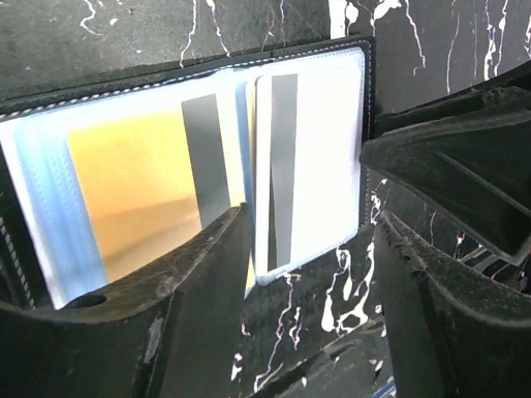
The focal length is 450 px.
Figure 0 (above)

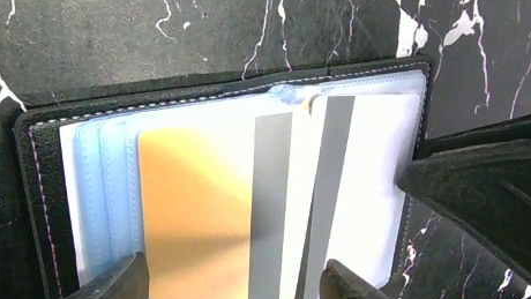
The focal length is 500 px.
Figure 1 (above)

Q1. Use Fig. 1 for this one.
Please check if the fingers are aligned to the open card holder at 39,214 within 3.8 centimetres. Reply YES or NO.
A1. NO.

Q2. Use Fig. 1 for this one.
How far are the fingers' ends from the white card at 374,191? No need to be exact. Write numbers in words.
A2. Eight centimetres.

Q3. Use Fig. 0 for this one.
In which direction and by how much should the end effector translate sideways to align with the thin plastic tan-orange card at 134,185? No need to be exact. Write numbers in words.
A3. Six centimetres left.

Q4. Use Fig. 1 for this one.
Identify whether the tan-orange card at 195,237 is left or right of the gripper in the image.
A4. Left.

